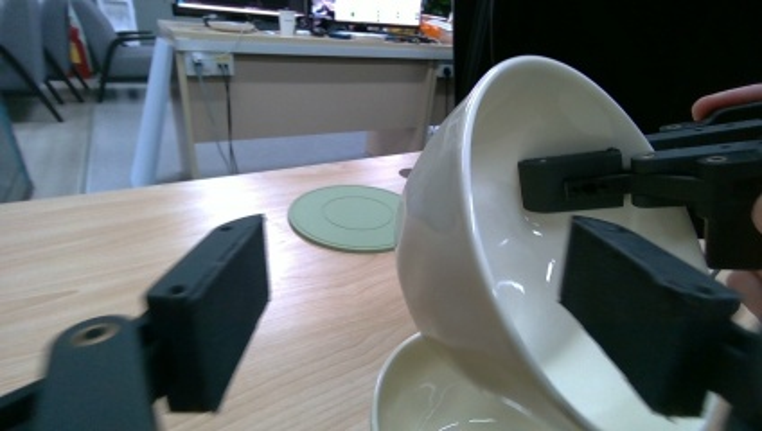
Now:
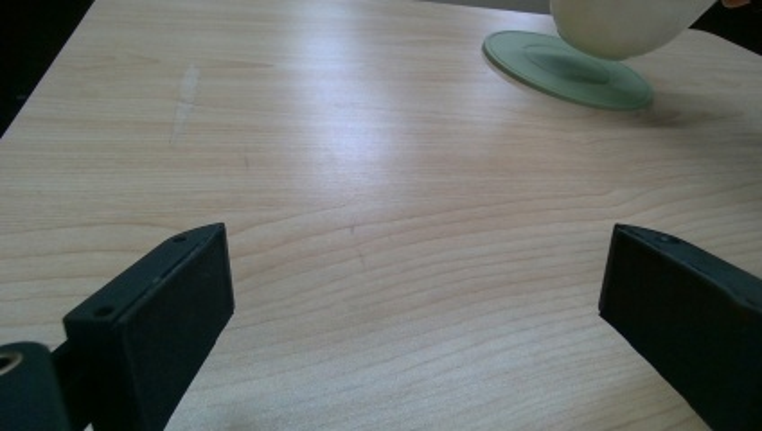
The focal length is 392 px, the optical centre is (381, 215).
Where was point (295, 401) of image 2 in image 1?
out of view
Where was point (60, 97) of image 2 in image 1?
out of view
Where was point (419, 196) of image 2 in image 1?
hidden
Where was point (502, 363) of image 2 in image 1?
out of view
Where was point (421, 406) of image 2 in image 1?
out of view
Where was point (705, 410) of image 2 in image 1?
on the gripper
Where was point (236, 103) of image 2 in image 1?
[26, 346]
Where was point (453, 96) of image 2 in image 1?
hidden
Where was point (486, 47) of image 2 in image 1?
[289, 214]
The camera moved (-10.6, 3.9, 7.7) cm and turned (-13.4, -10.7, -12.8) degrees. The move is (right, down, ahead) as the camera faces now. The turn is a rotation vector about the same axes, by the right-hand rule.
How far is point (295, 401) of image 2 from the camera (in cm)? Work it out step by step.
In image 1: out of view, so can't triangulate
Estimated depth ≈ 12.0 cm
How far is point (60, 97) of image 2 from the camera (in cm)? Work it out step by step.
In image 1: out of view, so can't triangulate
Estimated depth ≈ 20.8 cm
